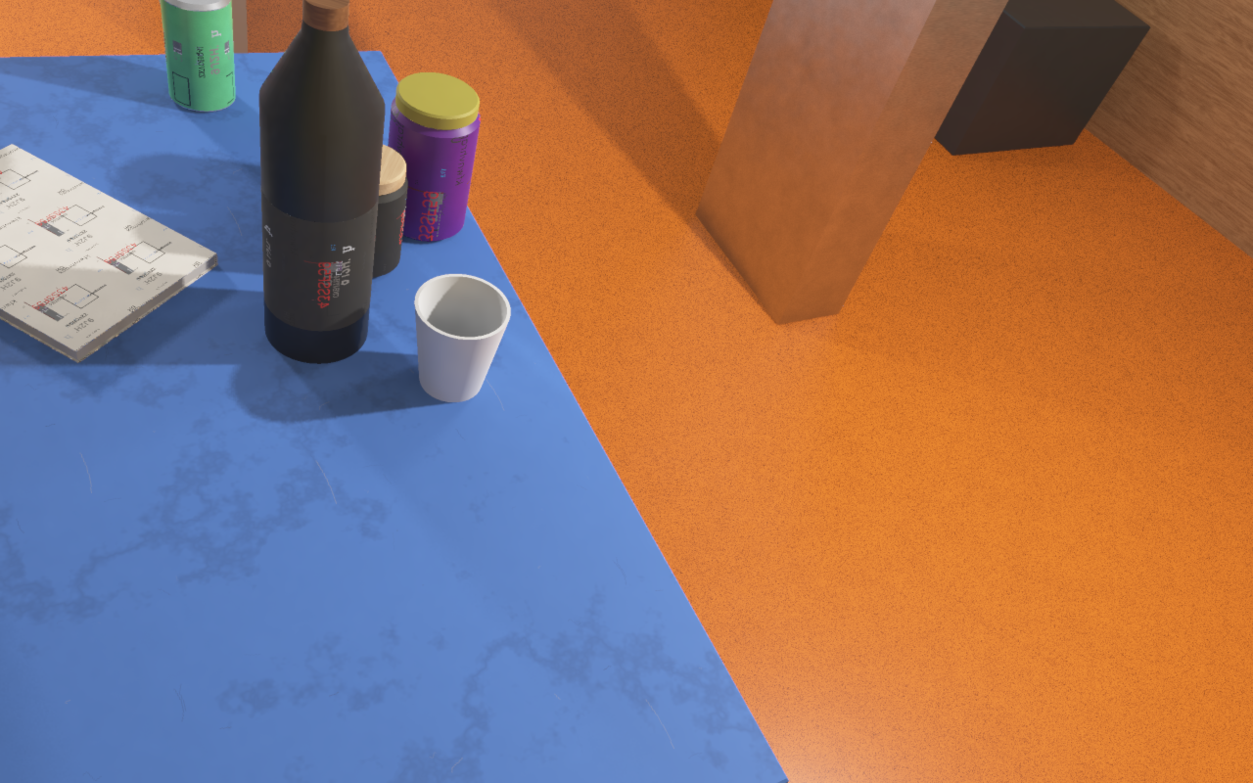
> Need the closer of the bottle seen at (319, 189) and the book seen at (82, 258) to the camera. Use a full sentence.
Looking at the bottle seen at (319, 189) and the book seen at (82, 258), what sits nearer the lens is the bottle.
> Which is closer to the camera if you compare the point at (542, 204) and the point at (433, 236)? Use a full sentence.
The point at (542, 204) and the point at (433, 236) differ in depth, and the closer of them is the point at (433, 236).
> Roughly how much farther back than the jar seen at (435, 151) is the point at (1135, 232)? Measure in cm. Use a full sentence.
With the jar seen at (435, 151) set to zero depth, the point at (1135, 232) sits at 199.2 cm.
